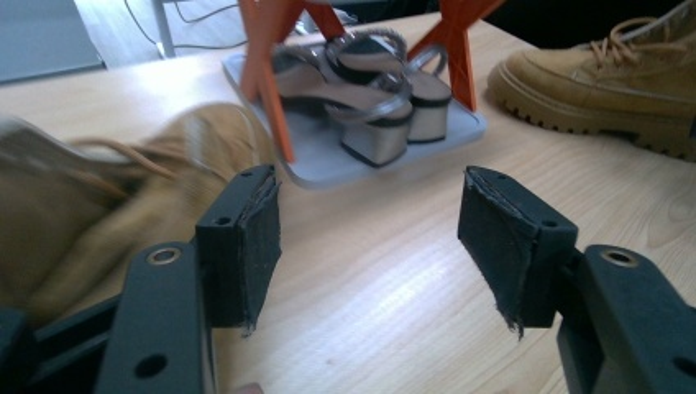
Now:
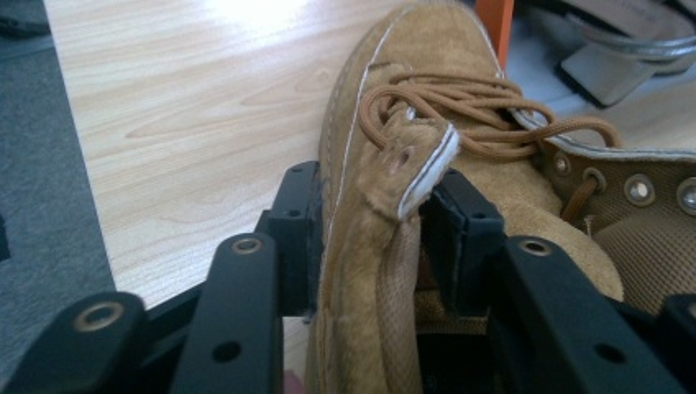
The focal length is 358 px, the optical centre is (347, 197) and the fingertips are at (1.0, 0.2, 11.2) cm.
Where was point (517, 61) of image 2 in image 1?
[314, 144]
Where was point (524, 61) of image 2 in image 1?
[321, 144]
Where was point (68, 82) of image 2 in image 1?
out of view
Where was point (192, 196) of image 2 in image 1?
out of view
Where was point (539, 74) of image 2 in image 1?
[331, 151]
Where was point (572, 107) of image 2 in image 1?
[354, 170]
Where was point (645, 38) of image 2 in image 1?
[365, 108]
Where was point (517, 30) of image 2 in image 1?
[316, 125]
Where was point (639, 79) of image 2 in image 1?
[389, 141]
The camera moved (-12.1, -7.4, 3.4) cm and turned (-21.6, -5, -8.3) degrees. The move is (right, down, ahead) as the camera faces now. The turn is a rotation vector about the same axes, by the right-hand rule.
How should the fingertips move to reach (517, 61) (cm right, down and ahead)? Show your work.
In image 1: (314, 144)
Lens distortion: small
Corrected for the turn = (314, 144) rotated by (21.6, 5, 8.3) degrees = (363, -12)
Parallax in x = 363 - 517 = -154 px
Pixels from centre = 363 - 347 = 16 px
Depth = (focal length × move right - pixels from centre × move ahead) / parallax = (358 × (-12.1) - 16 × 3.4) / (-154) = (-4331.8 - 54.4) / (-154) = -4386.2 / (-154) = 28.5 cm
Right of the camera ≈ 13.6 cm
Down from the camera ≈ -10.9 cm
From the fingertips = (right, down, depth) - fingertips = (13.6, -10.9, 28.5) - (1.0, 0.2, 11.2) = (12.6, -11.1, 17.3) cm
Between the fingers? no
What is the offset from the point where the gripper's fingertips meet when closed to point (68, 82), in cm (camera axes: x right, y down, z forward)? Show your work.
In image 1: out of view, so can't triangulate
Depth by eye ≈ 23.6 cm
Right of the camera ≈ -18.7 cm
Down from the camera ≈ -7.6 cm
From the fingertips = (right, down, depth) - fingertips = (-18.7, -7.6, 23.6) - (1.0, 0.2, 11.2) = (-19.7, -7.8, 12.4) cm
Between the fingers? no
